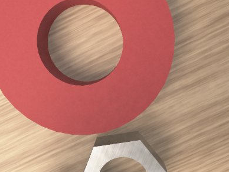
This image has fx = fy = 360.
Q: Is the gap between the camera and the point at (x=48, y=151) smaller than 40 cm? Yes or no?
A: Yes.
Q: How far does the camera sit from the point at (x=176, y=65) in centimetres?
A: Maybe 15.3 cm.
Q: What depth would a depth sensor at the camera report for the point at (x=103, y=9) in centimetres?
A: That's 14.8 cm.
Q: Using depth, how far is the point at (x=84, y=63) from the point at (x=68, y=33) in centimetres?
A: Roughly 1.4 cm.
Q: Say whether the point at (x=50, y=2) sits closer to the lens than the point at (x=160, y=114) does. Yes or no?
A: Yes.
Q: What's the range from the camera to the point at (x=68, y=33) in centimetres?
A: 15.3 cm or so.
Q: How far away does the point at (x=84, y=63) sit from the point where this was shot in centimetres?
A: I'd say 15.4 cm.
